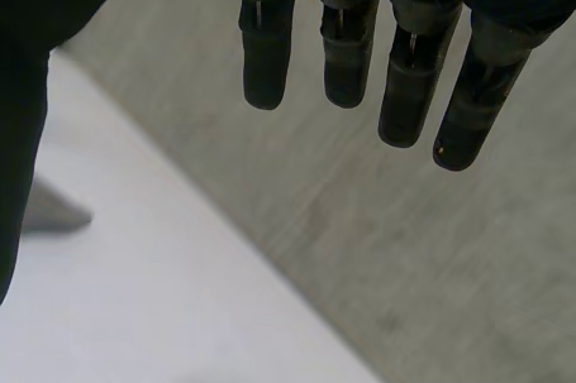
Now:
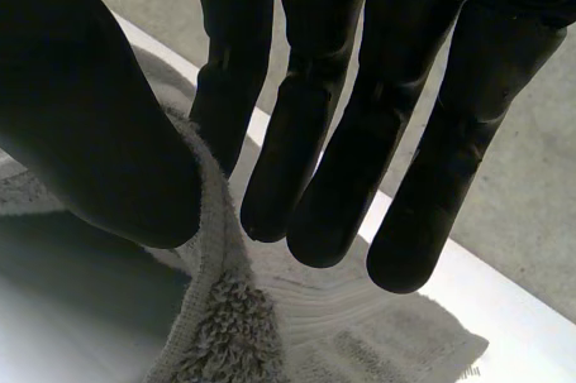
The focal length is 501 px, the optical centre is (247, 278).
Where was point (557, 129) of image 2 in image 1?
[510, 334]
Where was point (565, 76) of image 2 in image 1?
[522, 290]
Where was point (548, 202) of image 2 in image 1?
out of view
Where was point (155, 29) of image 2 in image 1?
[168, 149]
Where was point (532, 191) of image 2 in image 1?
[481, 381]
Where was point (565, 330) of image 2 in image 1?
out of view
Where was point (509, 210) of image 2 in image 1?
out of view
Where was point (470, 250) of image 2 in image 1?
out of view
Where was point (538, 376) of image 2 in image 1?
out of view
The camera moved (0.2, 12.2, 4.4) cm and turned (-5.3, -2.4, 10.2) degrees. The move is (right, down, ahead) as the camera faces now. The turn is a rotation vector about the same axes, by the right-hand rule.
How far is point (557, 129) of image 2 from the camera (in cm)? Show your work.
Match in image 1: (510, 334)
Lens distortion: small
Without the rotation = (510, 334) rotated by (5.3, 2.4, -10.2) degrees = (539, 238)
Parallax in y = 238 − 129 = 109 px
Pixels from centre = 238 − 278 = -40 px
Depth = (focal length × move down − pixels from centre × move ahead) / parallax = (501 × 12.2 − (-40) × 4.4) / 109 = (6112.2 − (-176)) / 109 = 6288.2 / 109 = 57.7 cm
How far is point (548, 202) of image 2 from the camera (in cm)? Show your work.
Match in image 1: out of view, so can't triangulate
Depth by eye ≈ 59.4 cm
